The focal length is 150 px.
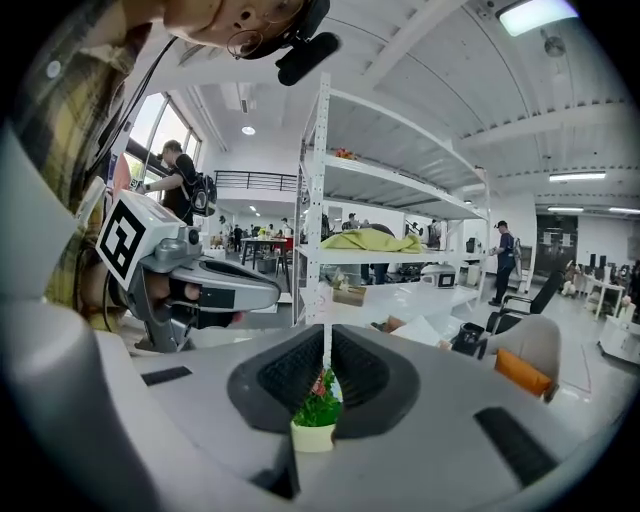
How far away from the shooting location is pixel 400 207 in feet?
4.300

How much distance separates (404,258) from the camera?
725 millimetres

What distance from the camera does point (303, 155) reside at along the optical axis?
1.100 meters

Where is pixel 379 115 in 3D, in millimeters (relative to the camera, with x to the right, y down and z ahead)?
(339, -820, 700)

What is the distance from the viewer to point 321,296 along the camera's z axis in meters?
0.852

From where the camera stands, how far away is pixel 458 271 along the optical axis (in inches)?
51.77

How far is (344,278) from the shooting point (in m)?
0.937

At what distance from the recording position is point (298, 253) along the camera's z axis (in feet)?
3.805

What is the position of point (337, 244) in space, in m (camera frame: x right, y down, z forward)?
(0.082, -0.035, 0.875)

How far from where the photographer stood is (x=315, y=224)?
1.951 feet

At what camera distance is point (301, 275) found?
119.3 cm
